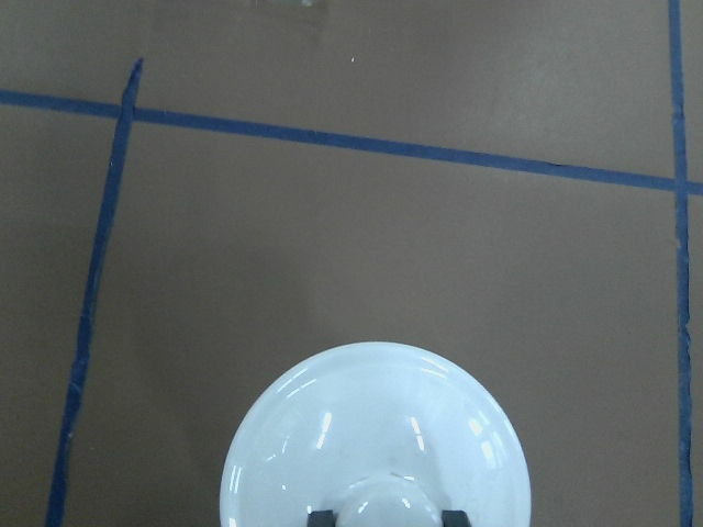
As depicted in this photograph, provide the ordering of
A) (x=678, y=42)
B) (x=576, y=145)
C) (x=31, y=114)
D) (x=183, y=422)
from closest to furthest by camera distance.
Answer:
(x=183, y=422), (x=31, y=114), (x=576, y=145), (x=678, y=42)

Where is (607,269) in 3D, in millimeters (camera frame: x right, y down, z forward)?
(181, 2, 362)

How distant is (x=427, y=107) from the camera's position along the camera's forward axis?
0.371m

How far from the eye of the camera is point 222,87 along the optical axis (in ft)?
1.179

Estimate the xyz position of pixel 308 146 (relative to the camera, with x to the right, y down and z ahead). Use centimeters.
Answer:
(-3.1, -8.4, 35.8)

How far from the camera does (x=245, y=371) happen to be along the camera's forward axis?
0.327 m

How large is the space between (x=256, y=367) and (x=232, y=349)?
19 millimetres

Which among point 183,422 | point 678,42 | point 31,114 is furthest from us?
point 678,42

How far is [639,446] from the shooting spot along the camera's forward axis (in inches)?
13.47

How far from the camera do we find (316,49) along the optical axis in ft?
1.217

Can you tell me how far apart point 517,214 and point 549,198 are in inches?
1.09

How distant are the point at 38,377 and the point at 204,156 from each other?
175mm

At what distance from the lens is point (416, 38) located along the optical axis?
0.380 meters

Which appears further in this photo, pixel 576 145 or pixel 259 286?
pixel 576 145

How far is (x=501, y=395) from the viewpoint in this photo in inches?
13.36

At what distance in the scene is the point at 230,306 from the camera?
0.333 meters

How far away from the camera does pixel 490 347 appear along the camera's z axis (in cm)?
34.4

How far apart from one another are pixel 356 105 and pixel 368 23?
67mm

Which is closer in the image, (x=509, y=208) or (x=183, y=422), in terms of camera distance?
(x=183, y=422)

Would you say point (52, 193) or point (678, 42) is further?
point (678, 42)

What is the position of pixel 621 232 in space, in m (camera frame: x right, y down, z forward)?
(0.194, -0.025, 0.368)

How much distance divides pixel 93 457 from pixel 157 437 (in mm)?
39

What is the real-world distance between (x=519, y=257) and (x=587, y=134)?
0.111m
